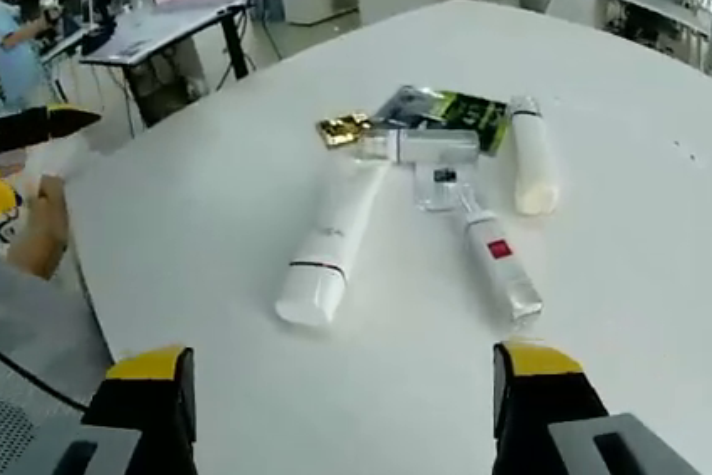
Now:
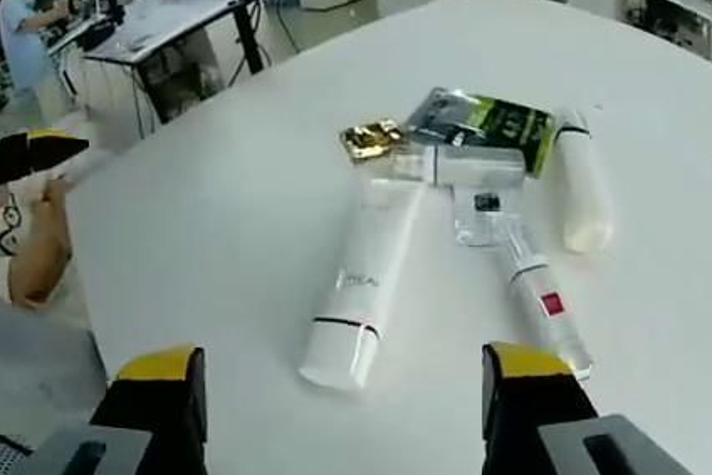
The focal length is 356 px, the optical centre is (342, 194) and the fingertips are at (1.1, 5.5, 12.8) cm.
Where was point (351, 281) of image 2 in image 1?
[321, 233]
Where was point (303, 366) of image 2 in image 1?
[278, 301]
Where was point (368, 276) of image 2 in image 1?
[335, 228]
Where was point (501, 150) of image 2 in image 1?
[457, 131]
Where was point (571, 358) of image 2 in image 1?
[517, 294]
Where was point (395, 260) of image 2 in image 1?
[360, 220]
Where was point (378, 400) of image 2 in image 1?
[347, 339]
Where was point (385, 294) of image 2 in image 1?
[351, 245]
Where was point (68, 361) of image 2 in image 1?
[67, 324]
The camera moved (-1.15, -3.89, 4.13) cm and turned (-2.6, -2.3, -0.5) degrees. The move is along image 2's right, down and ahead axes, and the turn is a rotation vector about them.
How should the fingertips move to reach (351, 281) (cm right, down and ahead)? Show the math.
Match in image 1: (321, 233)
Lens distortion: small
Corrected for the turn = (321, 233) rotated by (2.6, 2.3, 0.5) degrees = (335, 217)
Shift in y = 217 - 281 = -64 px
Pixels from centre = 217 - 194 = 23 px
Depth = (focal length × move down - pixels from centre × move ahead) / shift = (356 × (-3.89) - 23 × 4.13) / (-64) = (-1384.84 - 94.99) / (-64) = -1479.83 / (-64) = 23.1 cm
Right of the camera ≈ 0.6 cm
Down from the camera ≈ 5.8 cm
Offset = (right, down, depth) - fingertips = (0.6, 5.8, 23.1) - (1.1, 5.5, 12.8) = (-0.5, 0.3, 10.3) cm
If I closed now, would that point be between the fingertips? no
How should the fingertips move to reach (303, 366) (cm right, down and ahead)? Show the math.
Match in image 1: (278, 301)
Lens distortion: too large to triangulate
Depth by eye ≈ 19.3 cm
Right of the camera ≈ -2.3 cm
Down from the camera ≈ 10.3 cm
Offset = (right, down, depth) - fingertips = (-2.3, 10.3, 19.3) - (1.1, 5.5, 12.8) = (-3.4, 4.8, 6.5) cm
If I closed now, would that point be between the fingertips? no
